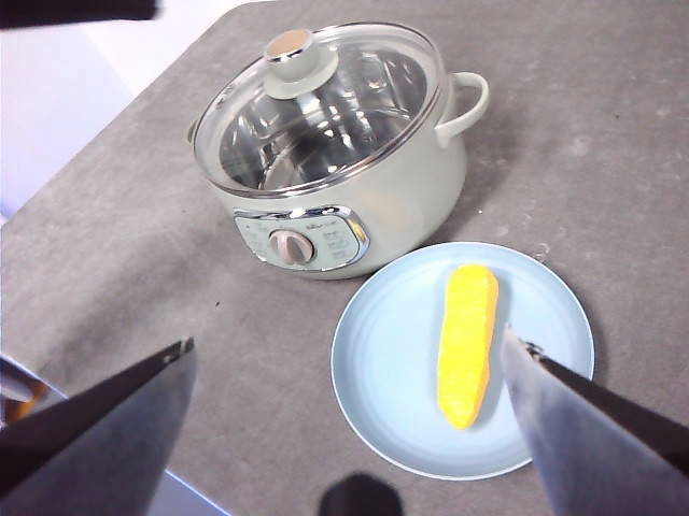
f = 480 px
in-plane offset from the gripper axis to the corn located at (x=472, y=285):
9.4 centimeters right and 8.9 centimeters down
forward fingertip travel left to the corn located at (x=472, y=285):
24.6 centimeters
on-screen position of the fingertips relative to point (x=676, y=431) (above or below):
above
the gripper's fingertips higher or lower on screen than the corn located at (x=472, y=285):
lower
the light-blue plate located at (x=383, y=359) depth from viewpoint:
41.0 centimeters
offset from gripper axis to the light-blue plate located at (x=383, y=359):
2.5 centimeters right and 15.8 centimeters down
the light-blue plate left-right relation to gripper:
right
